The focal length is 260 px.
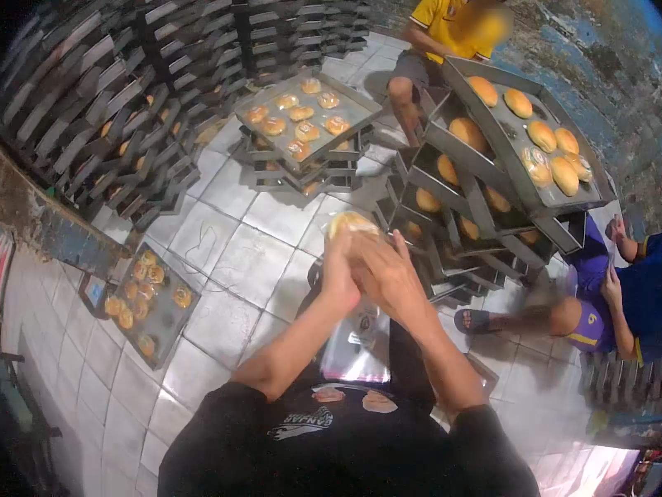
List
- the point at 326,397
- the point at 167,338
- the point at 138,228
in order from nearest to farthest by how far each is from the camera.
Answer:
the point at 326,397 < the point at 167,338 < the point at 138,228

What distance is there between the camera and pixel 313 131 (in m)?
0.90

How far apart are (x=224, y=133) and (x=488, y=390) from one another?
1.86 m

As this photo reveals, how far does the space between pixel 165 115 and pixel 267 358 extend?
108.2cm

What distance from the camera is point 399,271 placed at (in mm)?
362

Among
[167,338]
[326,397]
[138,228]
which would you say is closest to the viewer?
[326,397]

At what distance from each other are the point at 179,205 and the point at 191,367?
2.574 feet

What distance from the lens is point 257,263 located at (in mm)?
1071

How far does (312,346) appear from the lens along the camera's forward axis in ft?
1.27

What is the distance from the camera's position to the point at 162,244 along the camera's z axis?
106.0 cm

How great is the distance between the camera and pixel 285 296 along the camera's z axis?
1034mm

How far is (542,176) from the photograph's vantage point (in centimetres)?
35.0

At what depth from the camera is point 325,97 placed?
0.96 m

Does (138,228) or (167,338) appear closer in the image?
(167,338)

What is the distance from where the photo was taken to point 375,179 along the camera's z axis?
48.53 inches

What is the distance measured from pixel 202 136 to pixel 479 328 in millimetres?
1786

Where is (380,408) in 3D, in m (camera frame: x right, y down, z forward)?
(0.075, 0.252, 0.337)

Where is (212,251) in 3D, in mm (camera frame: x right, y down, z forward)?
(-545, 15, 1083)

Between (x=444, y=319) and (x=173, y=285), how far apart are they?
123.1 cm

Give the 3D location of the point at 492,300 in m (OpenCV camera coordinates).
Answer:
(0.748, 0.246, 0.989)

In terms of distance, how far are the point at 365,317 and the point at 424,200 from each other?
36.9 cm
